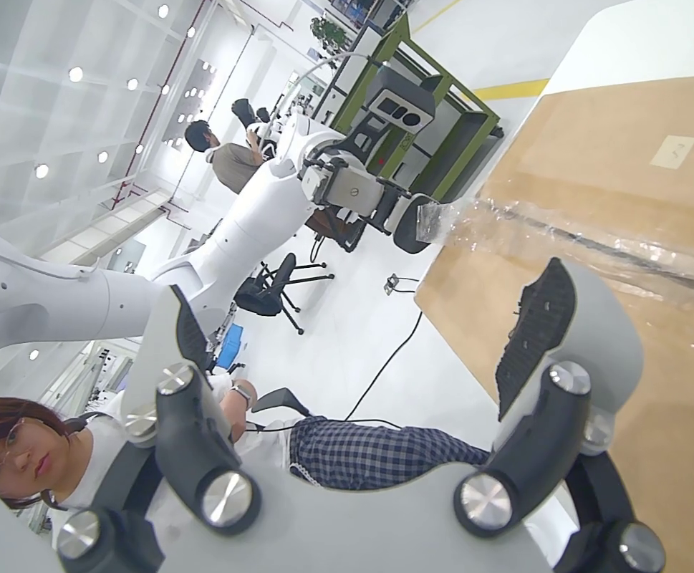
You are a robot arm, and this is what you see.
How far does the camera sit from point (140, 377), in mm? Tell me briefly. The distance from the camera to point (140, 377) is 93 mm.
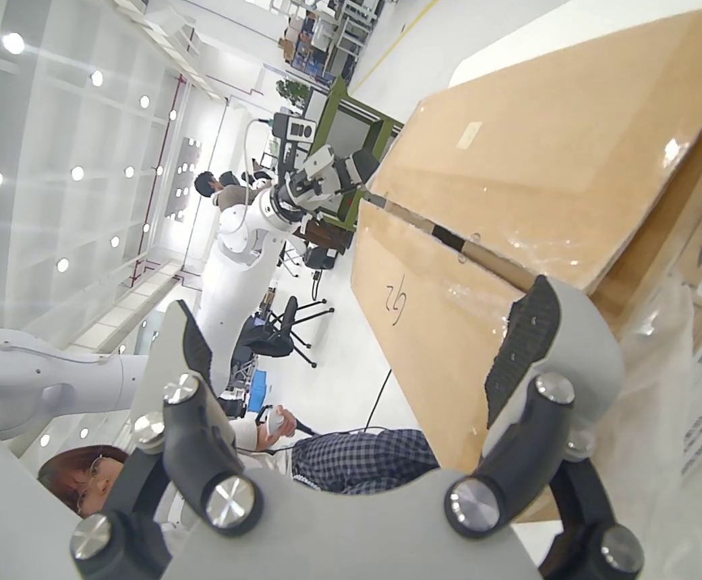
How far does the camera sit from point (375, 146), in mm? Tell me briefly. The distance from the camera to point (375, 146) is 1650 mm.
